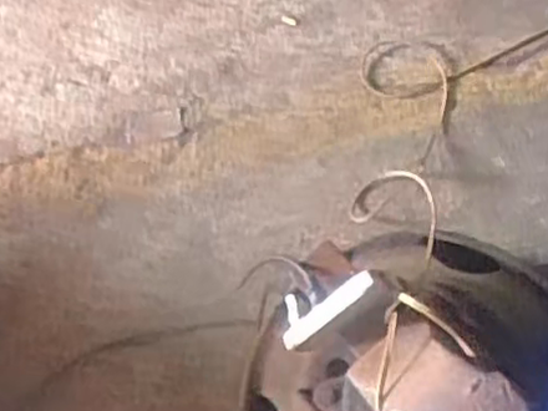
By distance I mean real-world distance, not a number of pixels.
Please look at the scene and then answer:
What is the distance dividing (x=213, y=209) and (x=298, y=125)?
9.20 inches

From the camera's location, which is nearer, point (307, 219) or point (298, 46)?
point (307, 219)

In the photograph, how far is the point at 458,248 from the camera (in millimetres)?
1251

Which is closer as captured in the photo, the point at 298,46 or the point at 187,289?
the point at 187,289

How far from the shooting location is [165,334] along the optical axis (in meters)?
1.536

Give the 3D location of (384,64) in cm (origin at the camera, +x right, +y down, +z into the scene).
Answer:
(22.3, -28.4, 166.8)

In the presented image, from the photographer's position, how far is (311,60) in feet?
5.570

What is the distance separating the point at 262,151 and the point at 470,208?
0.407 metres

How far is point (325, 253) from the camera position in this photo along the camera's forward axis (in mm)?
1022

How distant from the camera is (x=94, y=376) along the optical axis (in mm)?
1558

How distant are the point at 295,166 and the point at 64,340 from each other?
19.80 inches

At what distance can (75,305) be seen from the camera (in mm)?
1619

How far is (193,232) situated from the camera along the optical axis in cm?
155.4

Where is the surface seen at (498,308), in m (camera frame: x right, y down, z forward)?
(0.330, 0.152, 1.196)

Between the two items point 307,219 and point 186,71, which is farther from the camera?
point 186,71

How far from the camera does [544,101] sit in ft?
5.116

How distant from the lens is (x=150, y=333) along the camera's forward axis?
1544mm

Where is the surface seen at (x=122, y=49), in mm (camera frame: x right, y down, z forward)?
(-286, -313, 1773)

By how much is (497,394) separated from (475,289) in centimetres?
41.3

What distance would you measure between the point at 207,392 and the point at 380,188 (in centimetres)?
46.3

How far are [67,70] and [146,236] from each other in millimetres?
401
